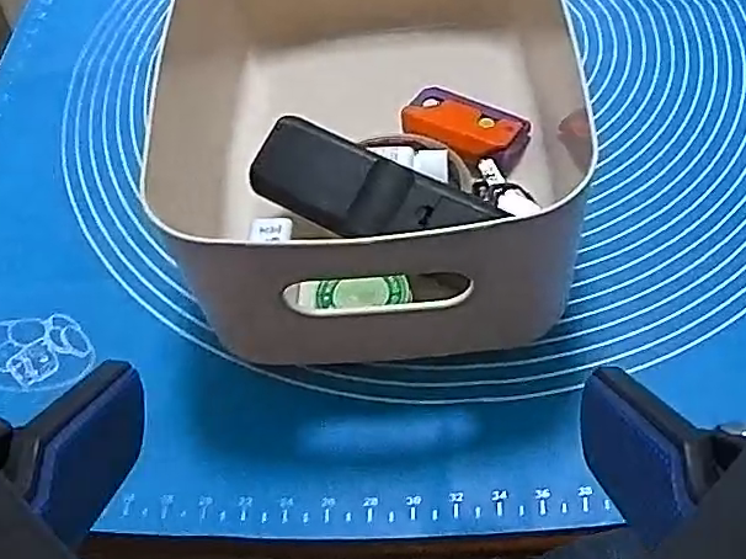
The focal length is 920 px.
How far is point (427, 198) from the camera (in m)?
0.459
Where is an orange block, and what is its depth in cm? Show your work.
Position in the image: (465, 123)
Edge pixels: (406, 105), (522, 154)
Span in the image = √((522 - 406)² + (154 - 105)²) = 126 px
Real span ≈ 7.5 cm
Distance from the camera = focal length · real span / span in the image = 920 · 7.5 / 126 = 54.8 cm
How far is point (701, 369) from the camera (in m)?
0.421
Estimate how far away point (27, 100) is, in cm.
62.3
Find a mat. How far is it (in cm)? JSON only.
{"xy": [736, 145], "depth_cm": 51.8}
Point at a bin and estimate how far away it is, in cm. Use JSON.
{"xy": [367, 330], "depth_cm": 41.2}
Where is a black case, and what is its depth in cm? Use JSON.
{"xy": [355, 182], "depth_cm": 47.1}
